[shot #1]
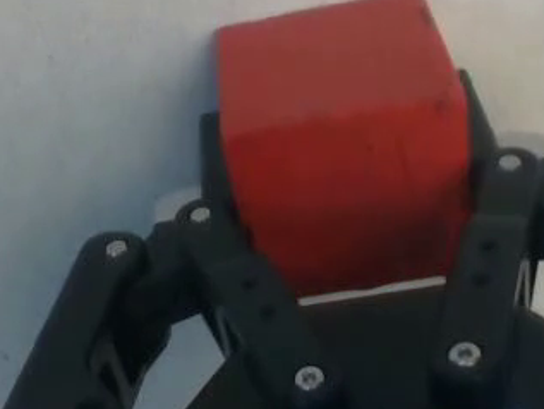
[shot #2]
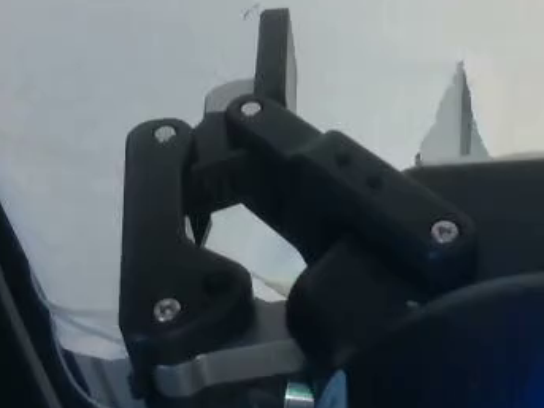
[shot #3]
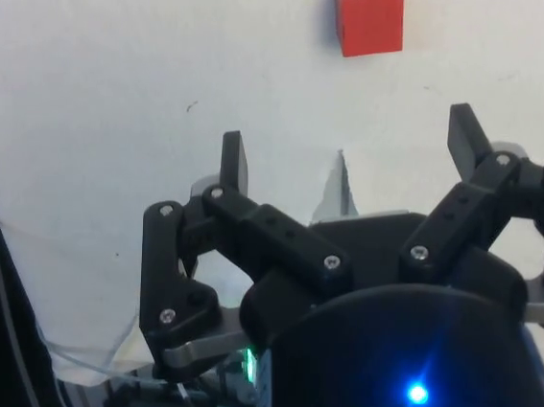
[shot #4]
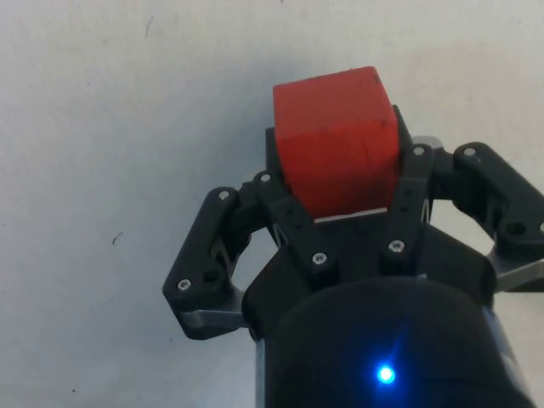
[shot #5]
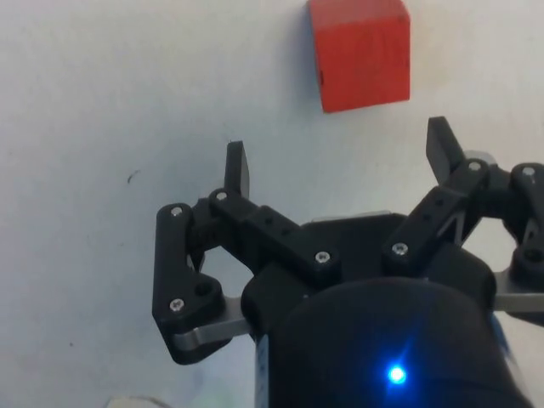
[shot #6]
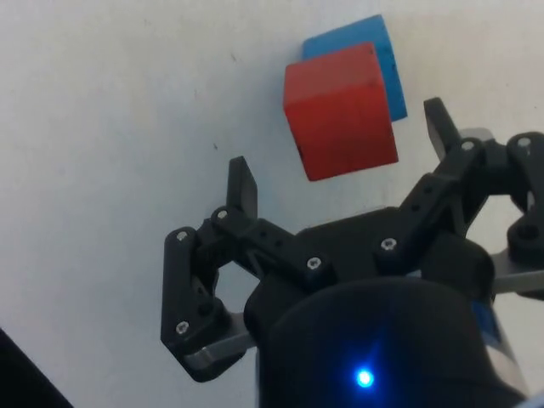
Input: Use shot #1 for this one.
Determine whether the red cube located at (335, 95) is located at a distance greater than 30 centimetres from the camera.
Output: nope
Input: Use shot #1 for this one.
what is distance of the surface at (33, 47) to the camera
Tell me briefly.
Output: It's about 25.0 centimetres away.
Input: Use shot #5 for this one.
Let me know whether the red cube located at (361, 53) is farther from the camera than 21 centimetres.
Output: yep
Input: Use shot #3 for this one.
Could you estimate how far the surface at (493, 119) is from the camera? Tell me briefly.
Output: 57.9 centimetres.
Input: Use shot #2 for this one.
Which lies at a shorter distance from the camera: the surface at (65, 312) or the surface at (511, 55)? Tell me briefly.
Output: Closer: the surface at (511, 55)
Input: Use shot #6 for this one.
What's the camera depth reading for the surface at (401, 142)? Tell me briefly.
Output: Its depth is about 37.3 centimetres.
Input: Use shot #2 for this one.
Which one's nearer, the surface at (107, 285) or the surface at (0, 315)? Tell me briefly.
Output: The surface at (107, 285), by the look of it.
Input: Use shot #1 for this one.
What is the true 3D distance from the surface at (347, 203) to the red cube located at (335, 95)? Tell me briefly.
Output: Just about 2.1 centimetres.
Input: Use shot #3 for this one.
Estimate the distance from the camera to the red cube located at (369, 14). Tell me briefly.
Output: About 46.6 centimetres from the camera.
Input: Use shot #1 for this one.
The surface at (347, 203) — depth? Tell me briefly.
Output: The depth is 20.8 centimetres.
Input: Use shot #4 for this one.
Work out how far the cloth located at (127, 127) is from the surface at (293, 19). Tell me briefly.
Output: roughly 13.3 centimetres
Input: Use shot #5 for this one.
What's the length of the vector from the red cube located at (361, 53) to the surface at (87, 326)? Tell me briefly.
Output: Best guess: 35.9 centimetres.
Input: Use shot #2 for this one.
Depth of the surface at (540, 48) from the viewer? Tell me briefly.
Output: Looks like 67.1 centimetres.
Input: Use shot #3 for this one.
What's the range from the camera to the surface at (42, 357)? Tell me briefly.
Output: 80.2 centimetres or so.
